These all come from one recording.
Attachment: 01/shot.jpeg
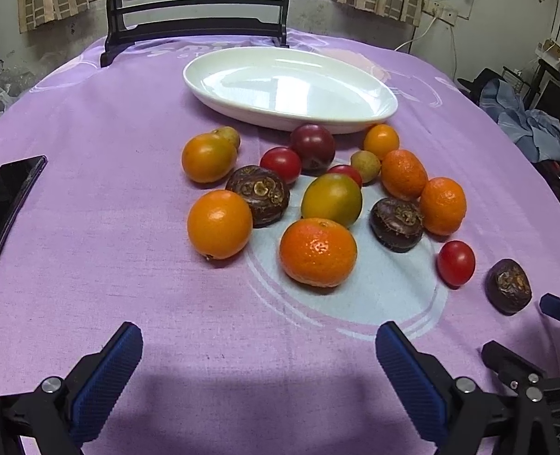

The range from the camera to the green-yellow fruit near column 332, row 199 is 17.1 centimeters.
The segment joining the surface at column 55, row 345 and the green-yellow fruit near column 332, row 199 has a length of 18.6 centimeters.
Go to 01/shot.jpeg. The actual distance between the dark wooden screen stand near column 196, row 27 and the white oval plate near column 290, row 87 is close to 30.2 centimeters.
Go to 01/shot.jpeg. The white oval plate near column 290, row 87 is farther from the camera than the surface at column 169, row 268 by 18.3 centimeters.
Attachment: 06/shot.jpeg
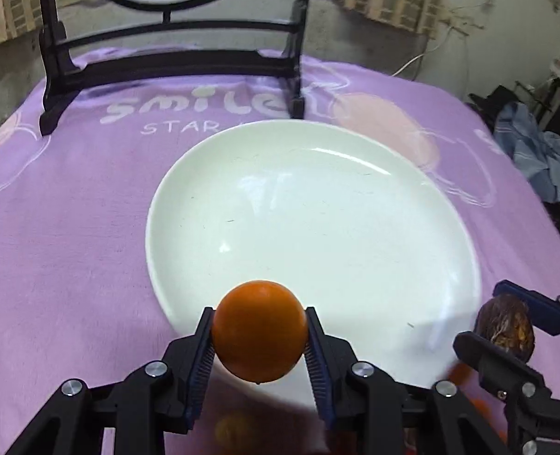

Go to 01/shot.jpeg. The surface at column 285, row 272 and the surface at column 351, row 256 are 4.0 centimeters apart.
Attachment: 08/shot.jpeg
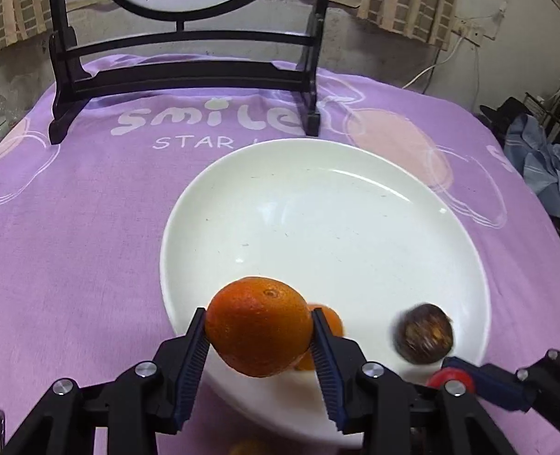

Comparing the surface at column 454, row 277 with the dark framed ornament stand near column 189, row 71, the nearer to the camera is the surface at column 454, row 277.
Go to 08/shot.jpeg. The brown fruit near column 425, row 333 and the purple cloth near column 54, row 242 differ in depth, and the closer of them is the brown fruit.
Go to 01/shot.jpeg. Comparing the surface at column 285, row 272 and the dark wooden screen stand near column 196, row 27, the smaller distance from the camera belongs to the surface at column 285, row 272.
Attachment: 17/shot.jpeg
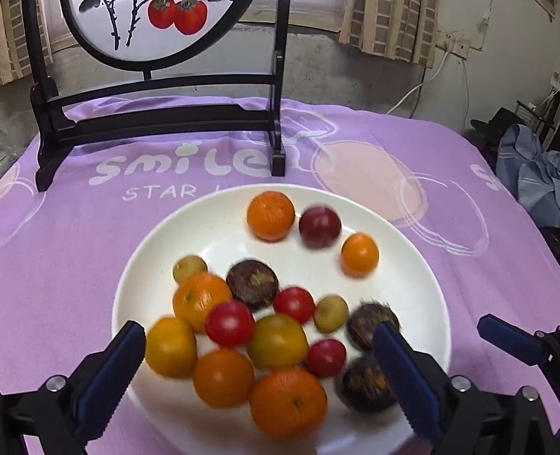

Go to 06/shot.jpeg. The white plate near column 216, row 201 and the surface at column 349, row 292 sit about 12.3 centimeters from each other.
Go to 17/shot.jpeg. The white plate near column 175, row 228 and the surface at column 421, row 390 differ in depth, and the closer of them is the surface at column 421, row 390.
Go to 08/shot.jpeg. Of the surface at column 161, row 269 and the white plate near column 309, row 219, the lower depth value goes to the surface at column 161, row 269.
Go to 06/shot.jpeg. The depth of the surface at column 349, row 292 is 19.5 centimeters.
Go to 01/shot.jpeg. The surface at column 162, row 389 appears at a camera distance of 11.3 centimeters.
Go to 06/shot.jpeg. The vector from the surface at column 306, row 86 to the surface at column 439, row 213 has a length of 28.1 centimeters.
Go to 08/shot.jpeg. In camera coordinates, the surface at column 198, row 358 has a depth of 8.9 centimeters.
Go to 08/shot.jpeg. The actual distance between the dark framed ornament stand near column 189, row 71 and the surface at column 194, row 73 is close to 0.8 centimeters.
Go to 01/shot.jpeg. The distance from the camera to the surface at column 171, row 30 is 44.2 centimeters.
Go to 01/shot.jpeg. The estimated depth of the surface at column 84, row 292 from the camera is 13.7 centimeters.
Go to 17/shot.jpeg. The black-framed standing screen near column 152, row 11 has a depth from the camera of 24.1 centimeters.
